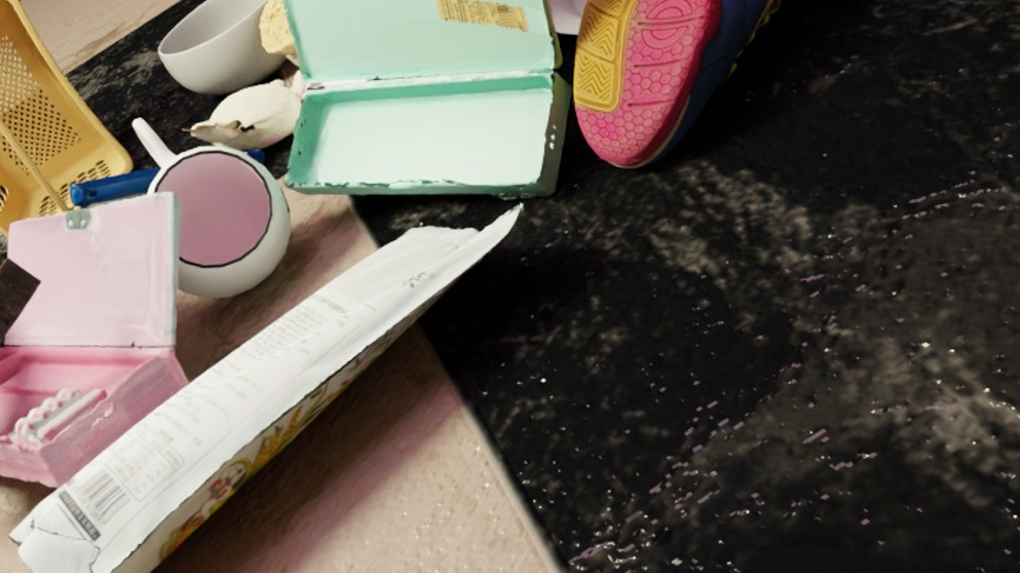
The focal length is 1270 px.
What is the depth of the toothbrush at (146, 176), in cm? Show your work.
Edge pixels: (70, 198), (264, 154)
Real size across the line of sight ≈ 13.5 cm
Apparent size = √((264 - 70)² + (198 - 154)²) = 199 px
Distance from the camera = focal length · real size / apparent size = 1270 · 13.5 / 199 = 86.2 cm
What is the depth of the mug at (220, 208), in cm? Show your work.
Edge pixels: (141, 118), (200, 296)
Real size across the line of sight ≈ 11.4 cm
Apparent size = √((200 - 141)² + (296 - 118)²) = 188 px
Distance from the camera = focal length · real size / apparent size = 1270 · 11.4 / 188 = 77.0 cm
